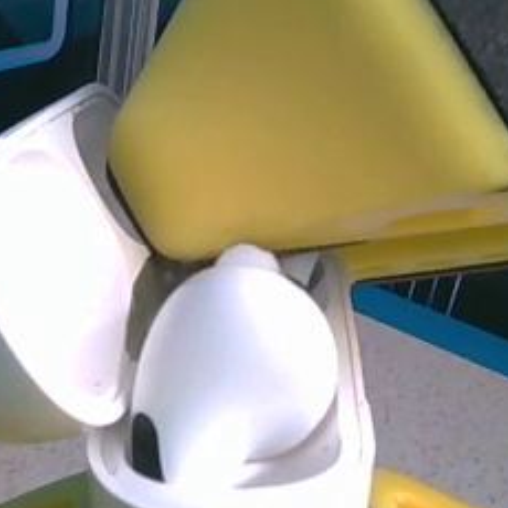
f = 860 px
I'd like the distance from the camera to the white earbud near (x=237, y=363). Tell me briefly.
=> The white earbud near (x=237, y=363) sits 6.7 centimetres from the camera.
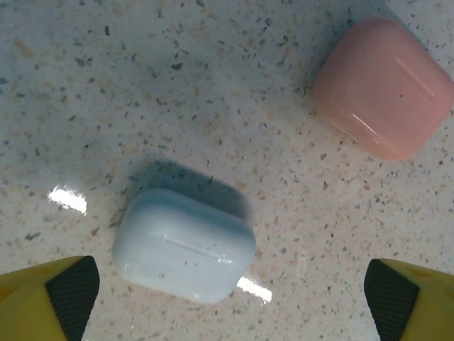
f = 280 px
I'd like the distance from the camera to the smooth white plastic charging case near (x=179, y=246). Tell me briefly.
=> The smooth white plastic charging case near (x=179, y=246) sits 11.7 centimetres from the camera.
